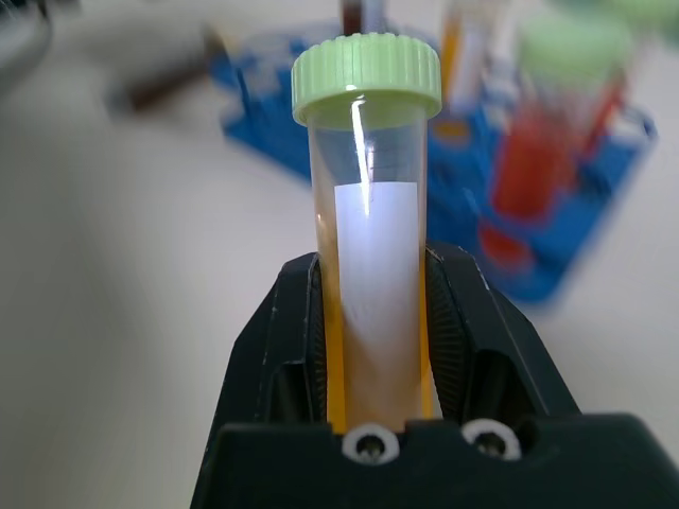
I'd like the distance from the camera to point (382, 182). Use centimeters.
8.5 cm

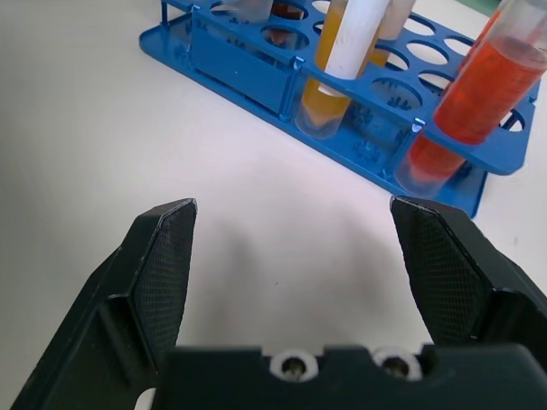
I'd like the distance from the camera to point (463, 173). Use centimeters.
22.1 cm

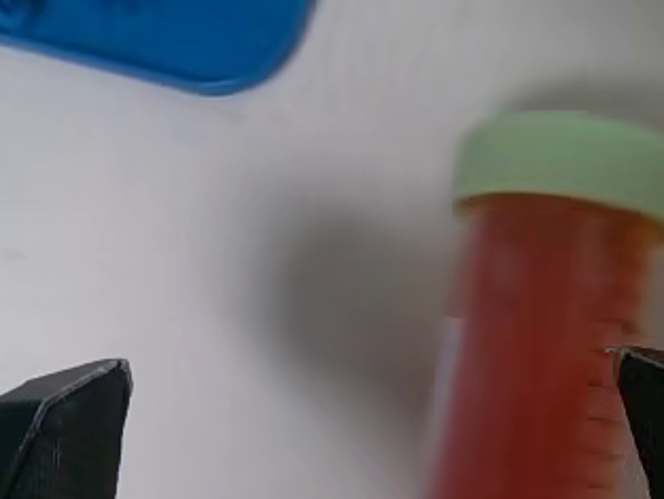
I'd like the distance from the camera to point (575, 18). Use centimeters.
14.1 cm

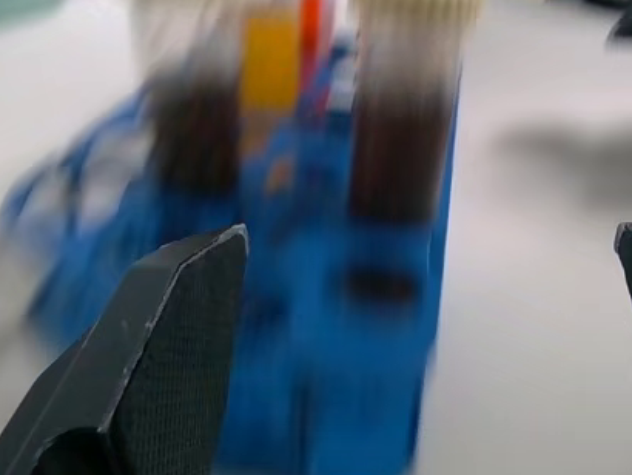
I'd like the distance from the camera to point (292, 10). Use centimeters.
23.5 cm

